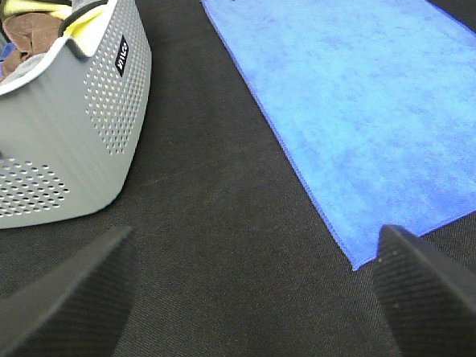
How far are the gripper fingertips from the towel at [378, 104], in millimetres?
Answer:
roughly 433 millimetres
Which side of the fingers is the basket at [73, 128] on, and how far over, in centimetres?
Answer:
left by 16.3 centimetres
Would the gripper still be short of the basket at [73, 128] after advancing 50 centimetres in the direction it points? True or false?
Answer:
false
